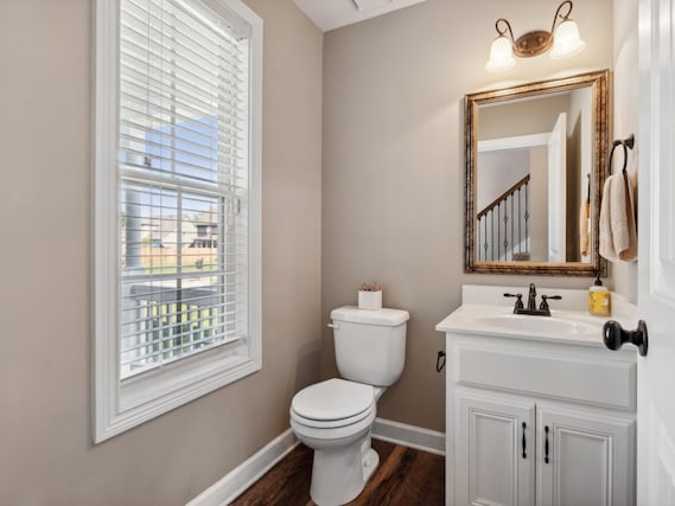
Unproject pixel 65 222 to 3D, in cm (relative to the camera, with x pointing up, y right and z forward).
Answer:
(9, -81, 113)

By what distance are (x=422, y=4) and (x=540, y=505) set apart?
2451 millimetres

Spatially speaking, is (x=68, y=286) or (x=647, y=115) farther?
(x=68, y=286)

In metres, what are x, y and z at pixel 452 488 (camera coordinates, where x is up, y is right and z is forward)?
(-0.96, 0.47, 1.49)

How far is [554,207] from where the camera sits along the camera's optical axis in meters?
1.76

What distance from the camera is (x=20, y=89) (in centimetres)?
104

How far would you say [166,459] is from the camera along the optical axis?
142 centimetres

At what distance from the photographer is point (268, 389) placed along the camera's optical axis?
192 cm

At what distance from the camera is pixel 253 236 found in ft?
5.86

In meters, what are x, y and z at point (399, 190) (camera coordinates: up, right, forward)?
(0.36, 0.36, 2.11)

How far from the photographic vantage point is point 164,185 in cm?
143

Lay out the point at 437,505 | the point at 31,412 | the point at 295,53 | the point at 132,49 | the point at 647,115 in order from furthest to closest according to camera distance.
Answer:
the point at 295,53
the point at 437,505
the point at 132,49
the point at 31,412
the point at 647,115

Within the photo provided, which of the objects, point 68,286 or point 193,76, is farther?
point 193,76

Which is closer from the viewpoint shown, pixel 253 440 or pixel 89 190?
pixel 89 190

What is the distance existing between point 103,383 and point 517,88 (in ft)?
7.02

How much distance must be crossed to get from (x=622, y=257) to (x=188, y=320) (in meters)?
1.75

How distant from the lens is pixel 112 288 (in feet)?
4.01

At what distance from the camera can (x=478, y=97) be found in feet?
6.18

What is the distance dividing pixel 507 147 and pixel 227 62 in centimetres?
141

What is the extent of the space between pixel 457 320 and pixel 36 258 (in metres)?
1.48

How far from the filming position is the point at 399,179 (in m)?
2.11

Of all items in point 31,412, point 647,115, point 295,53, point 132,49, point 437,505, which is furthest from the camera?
point 295,53

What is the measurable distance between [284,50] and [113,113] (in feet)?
3.62
